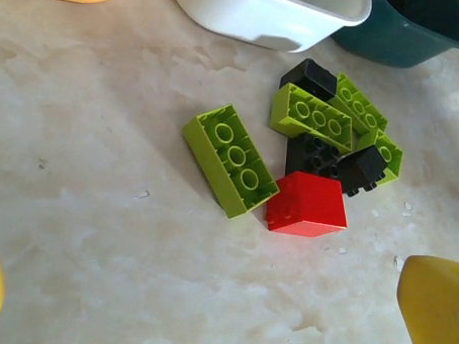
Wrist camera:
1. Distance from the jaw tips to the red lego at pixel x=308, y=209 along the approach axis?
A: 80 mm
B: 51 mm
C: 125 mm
C
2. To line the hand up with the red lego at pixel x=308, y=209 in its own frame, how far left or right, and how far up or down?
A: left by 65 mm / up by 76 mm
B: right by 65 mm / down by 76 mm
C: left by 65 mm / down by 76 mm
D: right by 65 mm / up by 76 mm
B
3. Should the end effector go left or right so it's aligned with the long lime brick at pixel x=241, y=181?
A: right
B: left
A
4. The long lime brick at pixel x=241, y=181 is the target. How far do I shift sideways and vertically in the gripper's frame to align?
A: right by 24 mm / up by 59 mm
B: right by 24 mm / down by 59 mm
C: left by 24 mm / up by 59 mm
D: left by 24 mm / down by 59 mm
B
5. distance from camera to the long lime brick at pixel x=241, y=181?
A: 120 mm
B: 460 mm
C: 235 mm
C
